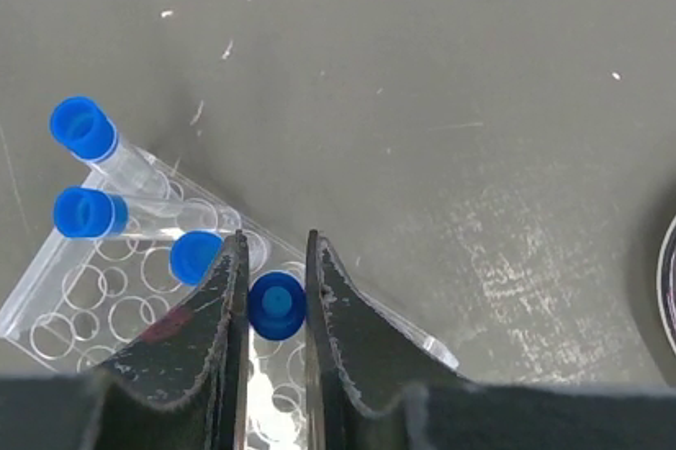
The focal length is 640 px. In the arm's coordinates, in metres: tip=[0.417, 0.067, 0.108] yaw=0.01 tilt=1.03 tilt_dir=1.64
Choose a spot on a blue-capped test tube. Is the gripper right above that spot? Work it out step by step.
Blue-capped test tube: at (279, 305)
Where the gripper would land: (309, 256)
Gap right in the image ~ 0.002 m
Gap up in the image ~ -0.011 m
Image right, in the arm's axes = (cos(yaw), sin(yaw)) = (cos(0.01), sin(0.01)) = (1.000, 0.010)
Image up, in the arm's axes = (-sin(yaw), cos(yaw)) = (-0.010, 1.000)
Move = gap right * image right + gap up * image up = 0.002 * (1.000, 0.010) + (-0.011) * (-0.010, 1.000) = (0.002, -0.011) m
Target = tip + move = (0.417, 0.067) + (0.002, -0.011) = (0.419, 0.056) m
Length of the move = sqrt(0.002**2 + (-0.011)**2) = 0.011 m
Lined up (within 0.02 m)? 0.011 < 0.02, so yes
